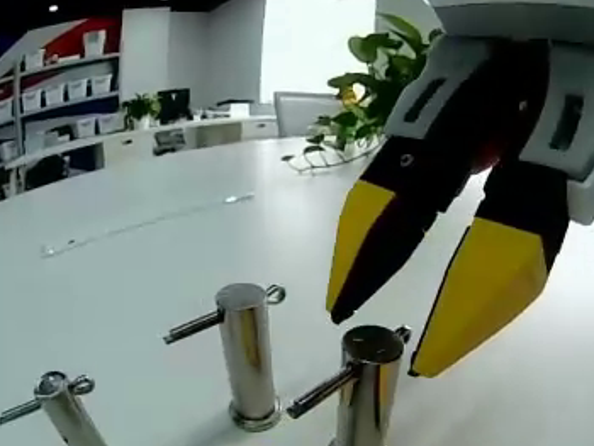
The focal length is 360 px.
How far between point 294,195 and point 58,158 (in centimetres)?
372.4

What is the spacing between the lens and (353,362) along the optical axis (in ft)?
0.318

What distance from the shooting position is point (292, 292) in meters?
0.259

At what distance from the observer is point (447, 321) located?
0.085 meters

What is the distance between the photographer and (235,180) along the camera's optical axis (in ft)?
2.006

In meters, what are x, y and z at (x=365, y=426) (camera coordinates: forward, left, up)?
(0.106, -0.023, -0.068)

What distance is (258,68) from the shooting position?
14.298 ft

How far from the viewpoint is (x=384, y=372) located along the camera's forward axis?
3.79 inches

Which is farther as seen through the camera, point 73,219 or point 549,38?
point 73,219

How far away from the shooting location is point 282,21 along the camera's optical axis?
3.873 meters

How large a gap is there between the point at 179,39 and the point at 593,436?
6178 mm

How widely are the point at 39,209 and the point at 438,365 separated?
70.3 centimetres

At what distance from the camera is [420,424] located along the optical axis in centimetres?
14.1

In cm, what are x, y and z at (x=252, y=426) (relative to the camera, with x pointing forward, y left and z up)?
(14.1, 2.2, -8.9)

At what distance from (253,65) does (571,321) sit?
15.816 feet

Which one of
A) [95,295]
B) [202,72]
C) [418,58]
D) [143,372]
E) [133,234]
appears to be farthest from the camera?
[202,72]

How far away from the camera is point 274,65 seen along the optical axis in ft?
13.522

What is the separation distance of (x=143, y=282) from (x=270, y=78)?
4.362 m

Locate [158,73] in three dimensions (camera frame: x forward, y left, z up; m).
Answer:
(4.944, 2.122, 2.381)

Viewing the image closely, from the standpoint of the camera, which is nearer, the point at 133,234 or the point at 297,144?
the point at 133,234

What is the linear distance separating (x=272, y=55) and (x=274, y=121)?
1289mm

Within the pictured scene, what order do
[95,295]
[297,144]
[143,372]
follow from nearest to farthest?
1. [143,372]
2. [95,295]
3. [297,144]

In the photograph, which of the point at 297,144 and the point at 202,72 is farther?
the point at 202,72
